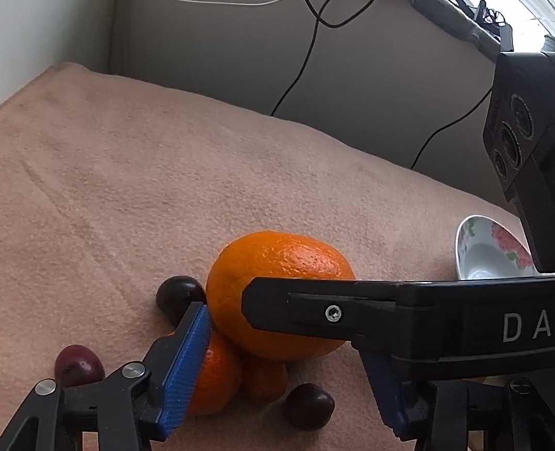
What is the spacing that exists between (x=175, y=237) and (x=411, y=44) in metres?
0.37

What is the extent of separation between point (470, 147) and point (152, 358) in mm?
542

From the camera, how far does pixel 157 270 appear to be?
16.2 centimetres

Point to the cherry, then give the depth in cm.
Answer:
(309, 405), 12.8 cm

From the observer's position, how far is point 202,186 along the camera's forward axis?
20.9cm

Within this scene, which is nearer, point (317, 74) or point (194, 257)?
point (194, 257)

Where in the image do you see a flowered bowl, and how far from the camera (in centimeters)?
(489,252), 26.5 centimeters

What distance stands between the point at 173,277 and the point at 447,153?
1.581 feet

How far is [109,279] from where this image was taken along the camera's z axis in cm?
14.8

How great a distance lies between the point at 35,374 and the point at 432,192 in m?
0.37

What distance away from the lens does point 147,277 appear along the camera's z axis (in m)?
0.16

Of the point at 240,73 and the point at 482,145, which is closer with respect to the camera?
the point at 240,73

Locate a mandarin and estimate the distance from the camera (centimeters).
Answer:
(215, 376), 11.4 centimeters

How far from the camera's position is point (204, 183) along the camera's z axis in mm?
211

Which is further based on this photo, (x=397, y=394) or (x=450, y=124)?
(x=450, y=124)

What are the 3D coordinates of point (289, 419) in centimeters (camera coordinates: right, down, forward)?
(0.5, 9.2, 12.9)

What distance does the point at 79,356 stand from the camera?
105 millimetres

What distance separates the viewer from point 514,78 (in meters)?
0.08

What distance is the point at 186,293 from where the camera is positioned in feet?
0.46

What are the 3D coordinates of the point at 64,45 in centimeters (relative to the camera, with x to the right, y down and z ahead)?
(-23.0, -19.2, 24.1)
